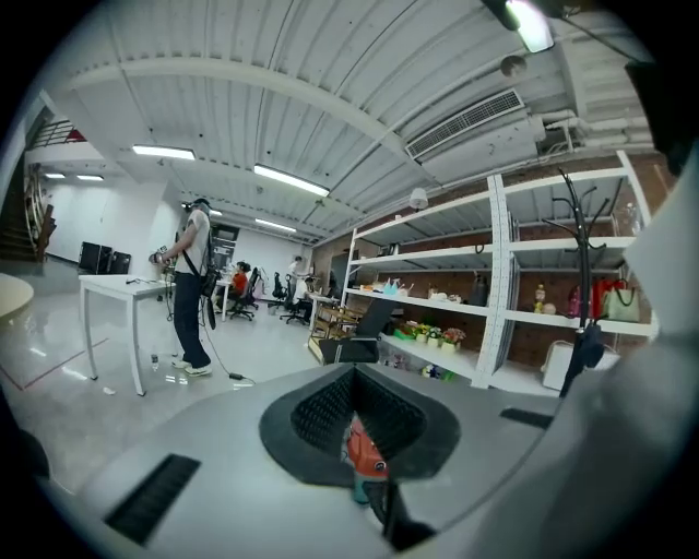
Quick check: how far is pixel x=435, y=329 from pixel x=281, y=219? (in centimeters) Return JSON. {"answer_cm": 506}
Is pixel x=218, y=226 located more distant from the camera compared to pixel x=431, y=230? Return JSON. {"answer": true}
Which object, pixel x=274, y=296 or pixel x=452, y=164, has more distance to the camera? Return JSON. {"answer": "pixel x=274, y=296"}
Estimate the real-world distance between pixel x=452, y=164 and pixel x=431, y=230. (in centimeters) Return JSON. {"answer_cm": 84}
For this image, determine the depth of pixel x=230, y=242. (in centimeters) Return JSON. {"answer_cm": 480}
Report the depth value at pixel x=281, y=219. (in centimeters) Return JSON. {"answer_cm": 476}
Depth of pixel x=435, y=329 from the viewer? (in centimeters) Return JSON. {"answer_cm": 147}
